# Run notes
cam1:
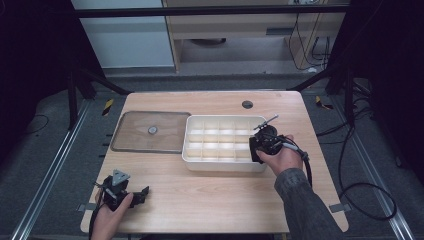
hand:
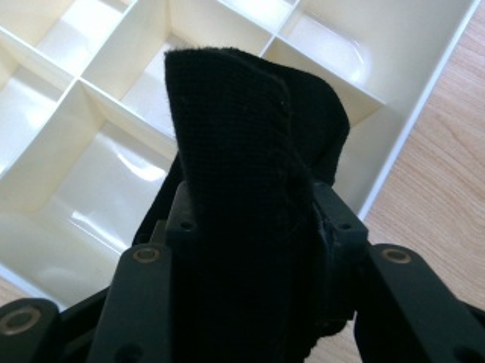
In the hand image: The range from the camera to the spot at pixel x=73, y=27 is 17.9 cm.
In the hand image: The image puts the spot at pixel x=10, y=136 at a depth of 16.5 cm.
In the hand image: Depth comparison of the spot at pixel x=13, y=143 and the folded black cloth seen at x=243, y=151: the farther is the spot at pixel x=13, y=143.
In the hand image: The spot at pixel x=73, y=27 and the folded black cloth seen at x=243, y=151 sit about 17.2 cm from each other.
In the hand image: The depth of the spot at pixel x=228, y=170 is 6.1 cm.
